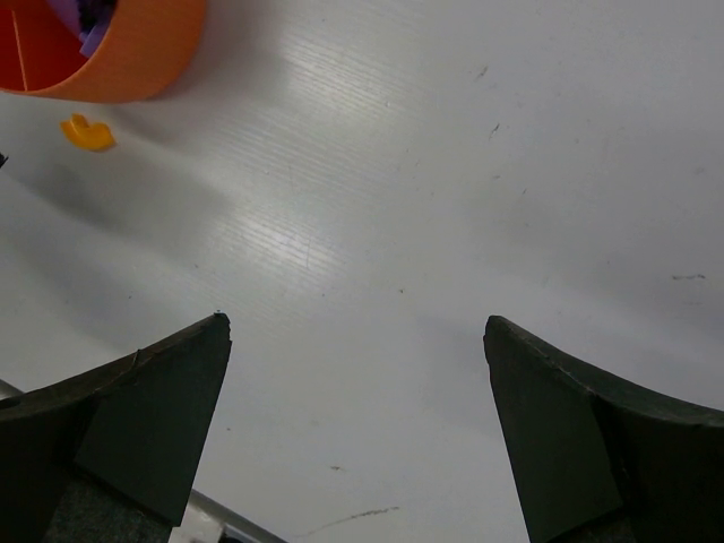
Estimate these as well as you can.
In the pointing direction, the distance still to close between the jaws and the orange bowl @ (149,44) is 190 mm.
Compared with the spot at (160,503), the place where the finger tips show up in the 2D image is higher.
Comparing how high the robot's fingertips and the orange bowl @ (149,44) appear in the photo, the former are lower.
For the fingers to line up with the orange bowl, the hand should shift 129 mm to the left.
